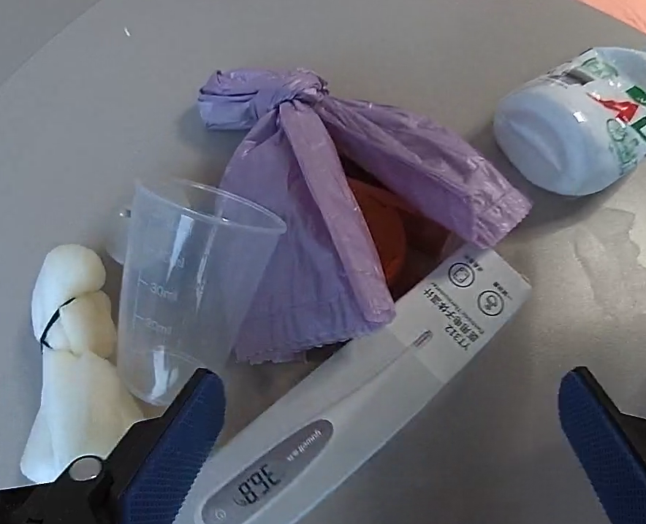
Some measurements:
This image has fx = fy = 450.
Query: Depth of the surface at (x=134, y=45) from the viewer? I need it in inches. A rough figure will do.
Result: 9 in
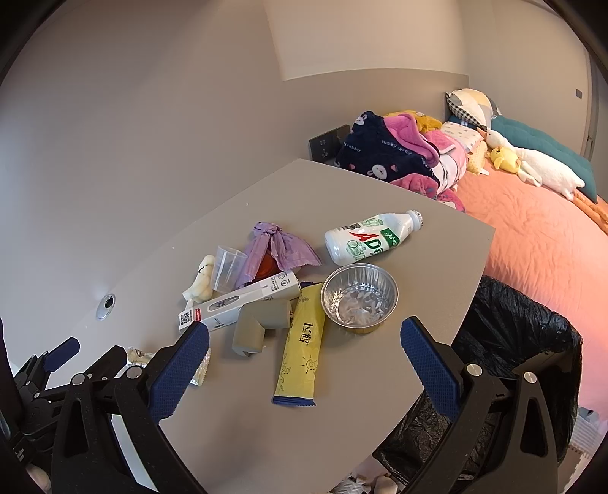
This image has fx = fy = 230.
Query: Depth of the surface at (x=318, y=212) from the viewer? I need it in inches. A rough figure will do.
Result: 16 in
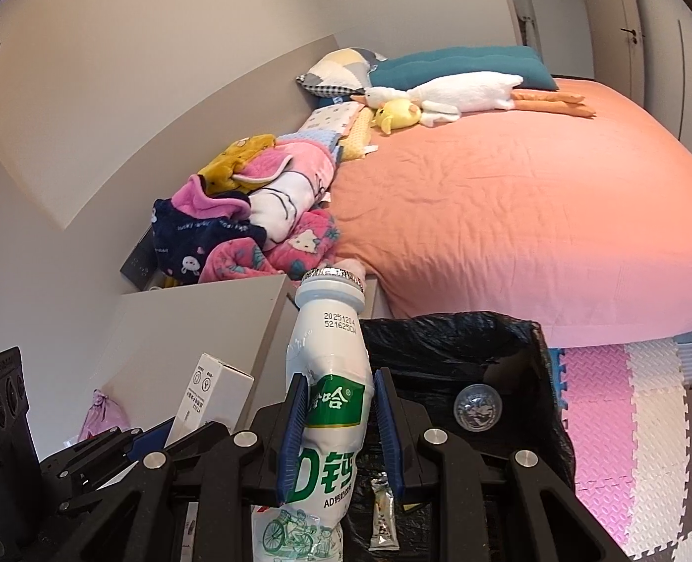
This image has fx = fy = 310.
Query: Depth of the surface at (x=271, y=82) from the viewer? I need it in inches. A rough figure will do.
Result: 47 in
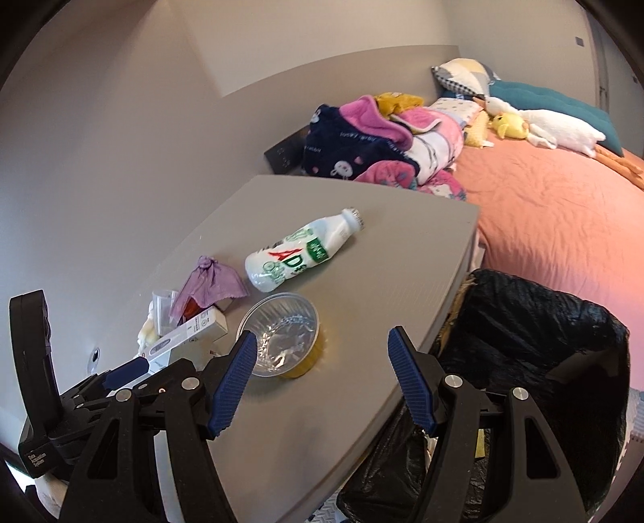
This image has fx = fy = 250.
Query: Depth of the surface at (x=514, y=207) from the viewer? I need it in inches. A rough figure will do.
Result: 23 in
